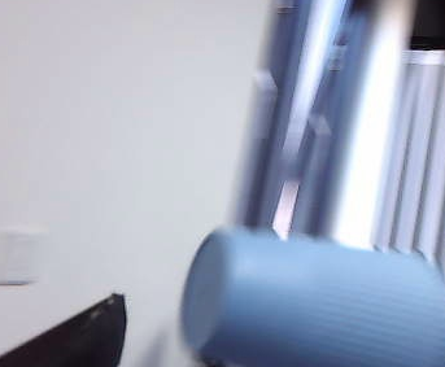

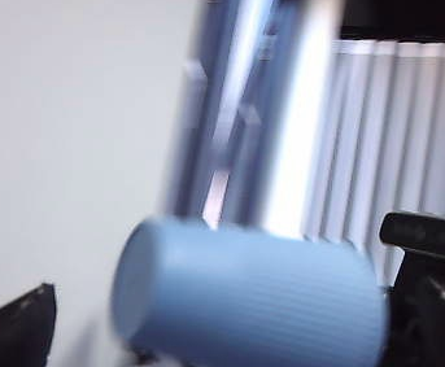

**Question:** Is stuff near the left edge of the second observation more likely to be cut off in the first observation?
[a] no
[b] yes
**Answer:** a

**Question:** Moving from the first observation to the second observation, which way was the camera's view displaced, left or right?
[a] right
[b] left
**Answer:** a

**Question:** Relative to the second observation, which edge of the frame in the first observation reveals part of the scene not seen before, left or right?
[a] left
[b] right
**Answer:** a

